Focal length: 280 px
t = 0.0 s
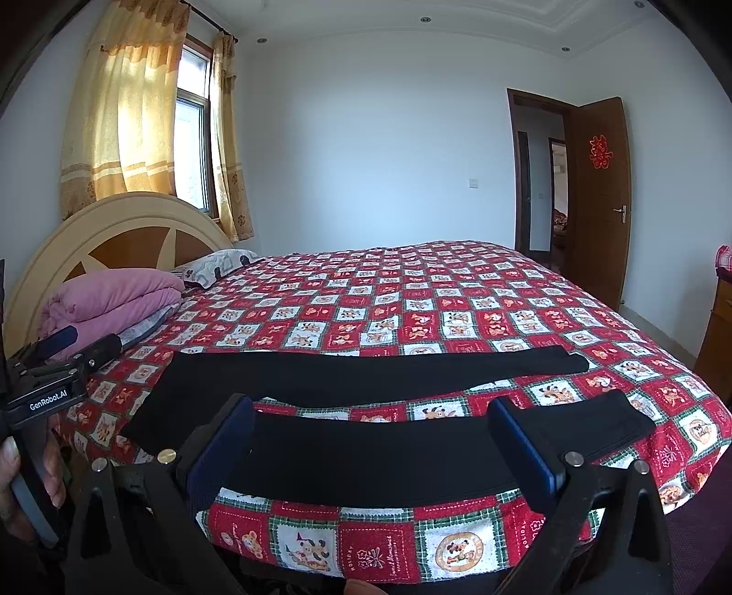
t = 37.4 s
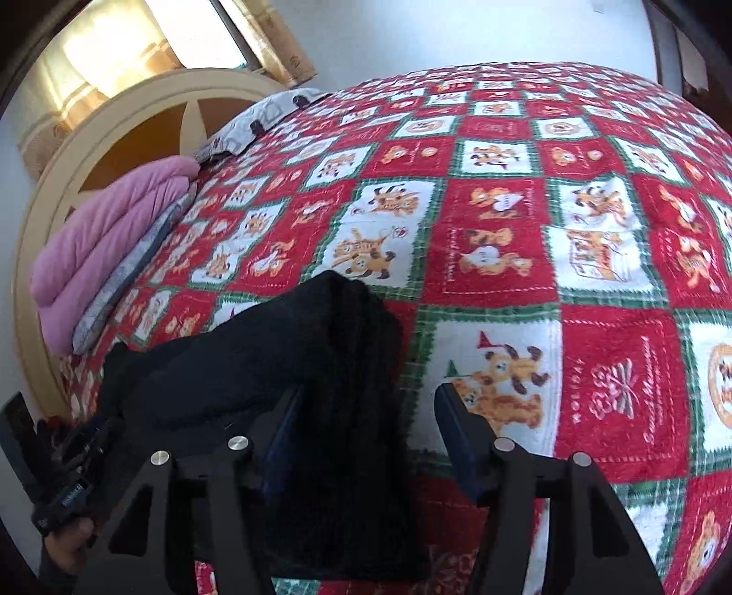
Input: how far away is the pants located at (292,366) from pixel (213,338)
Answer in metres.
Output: 0.06m
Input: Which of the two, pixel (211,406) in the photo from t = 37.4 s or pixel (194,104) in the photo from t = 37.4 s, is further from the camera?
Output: pixel (194,104) in the photo from t = 37.4 s
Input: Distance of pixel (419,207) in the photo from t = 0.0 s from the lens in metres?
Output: 2.34m
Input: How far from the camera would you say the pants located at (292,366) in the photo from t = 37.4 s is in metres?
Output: 0.11m
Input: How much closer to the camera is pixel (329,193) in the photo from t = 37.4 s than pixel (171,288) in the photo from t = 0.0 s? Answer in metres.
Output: 0.53m
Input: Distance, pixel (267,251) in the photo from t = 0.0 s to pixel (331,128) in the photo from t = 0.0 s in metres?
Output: 1.27m
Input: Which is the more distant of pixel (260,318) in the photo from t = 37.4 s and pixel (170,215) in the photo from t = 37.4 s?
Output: pixel (170,215) in the photo from t = 37.4 s
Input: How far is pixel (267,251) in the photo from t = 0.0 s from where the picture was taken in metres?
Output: 2.48m
